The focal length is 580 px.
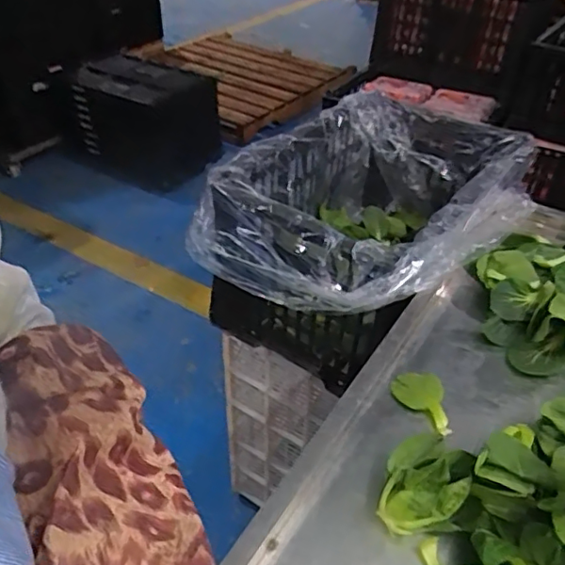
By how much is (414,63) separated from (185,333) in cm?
110.9

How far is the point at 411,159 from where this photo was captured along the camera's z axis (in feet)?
3.601

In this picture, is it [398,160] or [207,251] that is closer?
[207,251]

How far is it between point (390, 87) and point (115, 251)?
1.157 meters

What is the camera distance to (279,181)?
36.98 inches

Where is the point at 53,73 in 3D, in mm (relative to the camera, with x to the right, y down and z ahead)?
(-890, -810, 2246)

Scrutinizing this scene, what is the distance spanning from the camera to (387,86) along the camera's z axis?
1761 mm

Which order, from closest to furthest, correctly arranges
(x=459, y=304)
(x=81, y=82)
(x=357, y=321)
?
(x=459, y=304) → (x=357, y=321) → (x=81, y=82)

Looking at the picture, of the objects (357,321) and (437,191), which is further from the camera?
(437,191)

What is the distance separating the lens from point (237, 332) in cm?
100.1

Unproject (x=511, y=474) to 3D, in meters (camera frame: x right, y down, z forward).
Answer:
(0.184, 0.154, 0.465)

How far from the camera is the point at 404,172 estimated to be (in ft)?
3.691

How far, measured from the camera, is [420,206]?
1.155 m

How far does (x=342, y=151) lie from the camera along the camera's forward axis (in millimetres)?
1107

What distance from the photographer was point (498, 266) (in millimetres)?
716

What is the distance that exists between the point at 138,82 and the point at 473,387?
1957mm

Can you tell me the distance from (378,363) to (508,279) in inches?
7.97

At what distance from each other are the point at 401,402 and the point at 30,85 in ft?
7.365

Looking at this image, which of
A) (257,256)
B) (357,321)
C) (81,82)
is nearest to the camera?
(257,256)

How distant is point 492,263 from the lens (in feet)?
2.362

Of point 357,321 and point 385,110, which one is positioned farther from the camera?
point 385,110

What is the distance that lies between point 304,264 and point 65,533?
51.1 centimetres

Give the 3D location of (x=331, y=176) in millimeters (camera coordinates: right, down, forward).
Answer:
(93, -198, 1084)
